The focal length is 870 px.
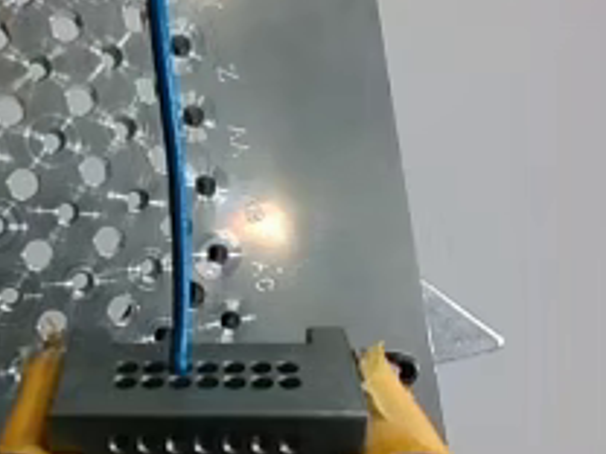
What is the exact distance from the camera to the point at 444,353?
0.296 m

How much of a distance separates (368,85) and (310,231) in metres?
0.047

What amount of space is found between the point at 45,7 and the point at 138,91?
33mm

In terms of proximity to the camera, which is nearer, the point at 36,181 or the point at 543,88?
the point at 36,181

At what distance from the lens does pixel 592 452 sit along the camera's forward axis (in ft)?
1.062

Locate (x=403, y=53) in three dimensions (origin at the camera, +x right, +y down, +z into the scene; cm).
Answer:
(3.1, -5.4, 28.1)

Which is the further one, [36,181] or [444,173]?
[444,173]

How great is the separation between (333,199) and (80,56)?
3.32 inches

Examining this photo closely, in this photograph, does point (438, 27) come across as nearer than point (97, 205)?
No

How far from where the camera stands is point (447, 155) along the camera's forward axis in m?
0.290

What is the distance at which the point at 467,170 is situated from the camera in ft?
0.964

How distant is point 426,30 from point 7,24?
0.422ft

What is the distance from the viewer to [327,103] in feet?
0.861

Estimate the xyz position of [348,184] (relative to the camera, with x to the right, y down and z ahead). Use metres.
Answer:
(0.013, -0.013, 0.265)

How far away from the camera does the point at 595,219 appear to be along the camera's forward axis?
1.028 feet

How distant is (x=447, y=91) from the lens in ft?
0.946

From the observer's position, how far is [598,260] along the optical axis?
316mm

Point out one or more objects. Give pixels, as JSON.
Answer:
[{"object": "blue cable", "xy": [167, 117]}, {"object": "black connector", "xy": [211, 400]}]
